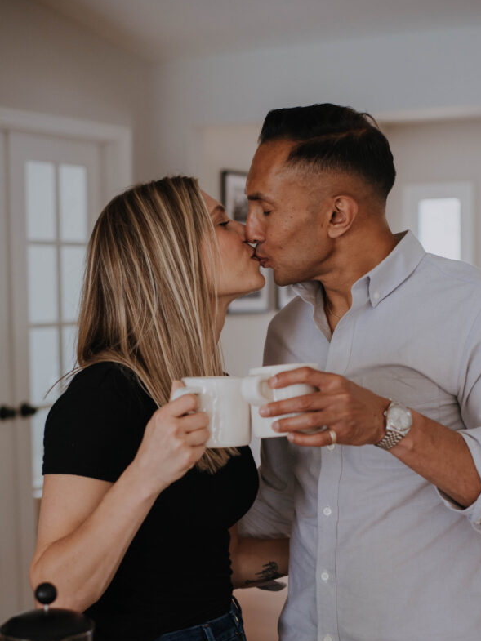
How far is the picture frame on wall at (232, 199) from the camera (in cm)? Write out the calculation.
Edges: (234, 170), (235, 221)
Physical span ≈ 32.2 cm
Span in the image = √((235 - 234)² + (221 - 170)²) = 51 px
Focal length ≈ 870 px
Depth = focal length × physical span / span in the image = 870 × 32.2 / 51 = 549.3 cm
